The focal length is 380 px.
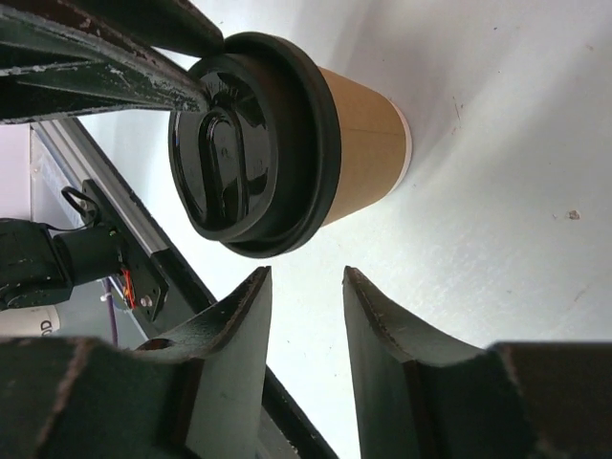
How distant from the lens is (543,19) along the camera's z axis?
15.2 centimetres

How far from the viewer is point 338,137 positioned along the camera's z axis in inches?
4.97

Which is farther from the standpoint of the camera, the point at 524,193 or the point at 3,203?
the point at 3,203

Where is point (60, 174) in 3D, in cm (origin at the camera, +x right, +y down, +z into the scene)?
(-37.4, -8.6, 55.4)

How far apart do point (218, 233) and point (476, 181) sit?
126 mm

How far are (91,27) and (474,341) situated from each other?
0.213 metres

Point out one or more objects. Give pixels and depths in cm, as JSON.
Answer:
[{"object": "cup", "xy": [359, 143], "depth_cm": 14.3}]

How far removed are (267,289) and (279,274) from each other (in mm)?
158

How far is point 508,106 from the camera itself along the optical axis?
167mm

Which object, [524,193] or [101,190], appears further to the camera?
[101,190]

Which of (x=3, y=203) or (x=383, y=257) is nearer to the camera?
(x=383, y=257)

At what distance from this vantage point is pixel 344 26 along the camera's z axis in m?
0.210

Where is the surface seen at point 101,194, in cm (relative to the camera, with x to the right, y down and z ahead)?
(-26.1, -4.7, 46.4)

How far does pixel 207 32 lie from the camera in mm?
133

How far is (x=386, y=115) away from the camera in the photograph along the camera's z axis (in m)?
0.175

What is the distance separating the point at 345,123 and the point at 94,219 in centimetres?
43.2

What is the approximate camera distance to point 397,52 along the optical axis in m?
0.193

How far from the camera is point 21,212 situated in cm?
69.1
